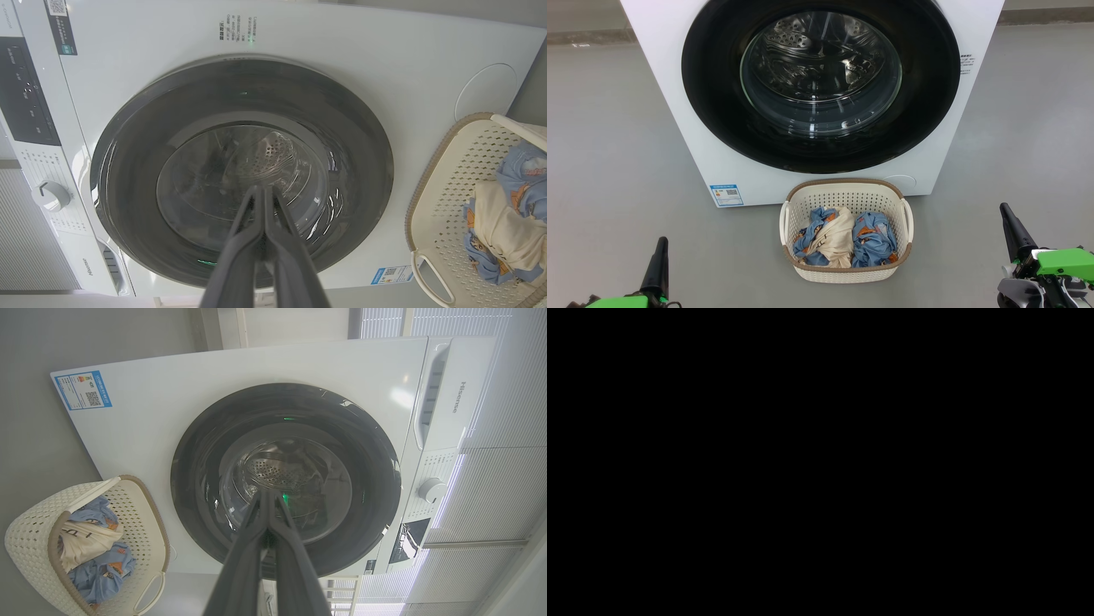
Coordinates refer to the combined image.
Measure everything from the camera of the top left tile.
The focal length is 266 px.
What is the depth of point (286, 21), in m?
0.339
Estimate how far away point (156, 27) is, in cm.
33.2
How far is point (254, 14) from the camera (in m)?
0.332
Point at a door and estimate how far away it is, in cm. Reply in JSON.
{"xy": [127, 134], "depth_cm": 35.0}
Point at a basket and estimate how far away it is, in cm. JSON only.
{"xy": [452, 183], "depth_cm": 48.6}
